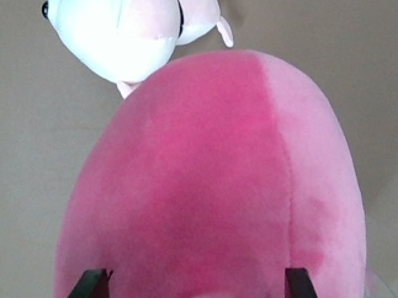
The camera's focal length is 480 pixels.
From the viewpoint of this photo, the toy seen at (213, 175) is 17 centimetres away.
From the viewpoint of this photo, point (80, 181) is 20 centimetres away.
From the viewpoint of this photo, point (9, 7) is 55 centimetres away.
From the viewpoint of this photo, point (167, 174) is 18 centimetres away.
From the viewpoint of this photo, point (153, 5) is 39 centimetres away.
